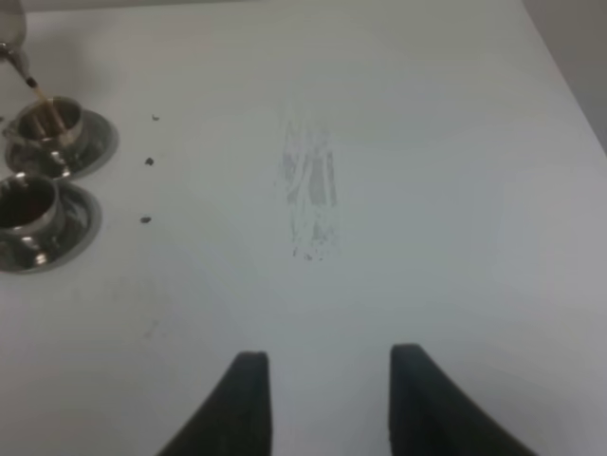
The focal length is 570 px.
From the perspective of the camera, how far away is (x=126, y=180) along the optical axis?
50.4cm

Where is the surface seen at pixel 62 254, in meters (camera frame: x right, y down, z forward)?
(-0.184, 0.017, 0.442)

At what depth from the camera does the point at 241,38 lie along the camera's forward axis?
64.1 centimetres

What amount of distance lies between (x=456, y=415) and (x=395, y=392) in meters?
0.022

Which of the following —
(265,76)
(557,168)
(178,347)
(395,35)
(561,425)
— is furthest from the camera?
(395,35)

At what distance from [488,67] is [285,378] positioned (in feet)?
1.309

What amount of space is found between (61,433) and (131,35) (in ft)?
1.472

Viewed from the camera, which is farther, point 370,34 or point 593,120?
point 370,34

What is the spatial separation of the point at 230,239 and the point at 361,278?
0.361 feet

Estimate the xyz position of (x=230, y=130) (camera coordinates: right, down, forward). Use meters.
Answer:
(-0.067, -0.097, 0.545)

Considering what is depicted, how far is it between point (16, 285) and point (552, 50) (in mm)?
572

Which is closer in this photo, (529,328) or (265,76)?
(529,328)

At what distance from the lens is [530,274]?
435mm

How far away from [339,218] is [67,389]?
238 millimetres

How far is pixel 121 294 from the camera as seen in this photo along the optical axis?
1.411 ft

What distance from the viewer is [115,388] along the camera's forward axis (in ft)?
1.259

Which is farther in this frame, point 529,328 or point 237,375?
point 529,328

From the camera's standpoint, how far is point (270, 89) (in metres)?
0.583

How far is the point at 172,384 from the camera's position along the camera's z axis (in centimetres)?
38.5

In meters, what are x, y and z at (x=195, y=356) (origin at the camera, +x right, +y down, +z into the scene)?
(-0.073, 0.086, 0.397)

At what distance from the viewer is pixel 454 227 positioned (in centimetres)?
46.6

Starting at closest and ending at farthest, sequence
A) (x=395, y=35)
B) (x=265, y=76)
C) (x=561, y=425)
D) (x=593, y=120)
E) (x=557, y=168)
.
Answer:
(x=561, y=425), (x=557, y=168), (x=593, y=120), (x=265, y=76), (x=395, y=35)

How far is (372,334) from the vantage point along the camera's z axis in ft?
1.332
